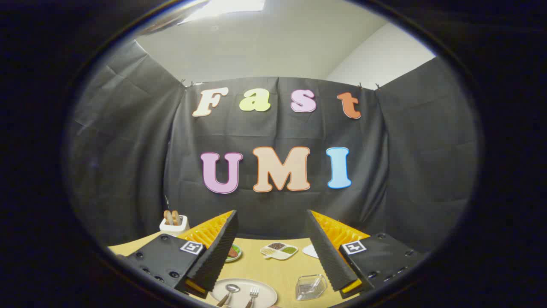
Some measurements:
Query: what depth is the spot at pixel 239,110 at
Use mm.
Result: 947 millimeters
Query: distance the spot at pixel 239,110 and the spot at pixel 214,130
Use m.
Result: 0.249 meters
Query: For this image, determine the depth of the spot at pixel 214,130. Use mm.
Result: 918 millimeters
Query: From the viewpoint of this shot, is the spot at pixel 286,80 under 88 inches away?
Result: yes
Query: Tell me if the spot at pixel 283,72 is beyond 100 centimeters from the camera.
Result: yes
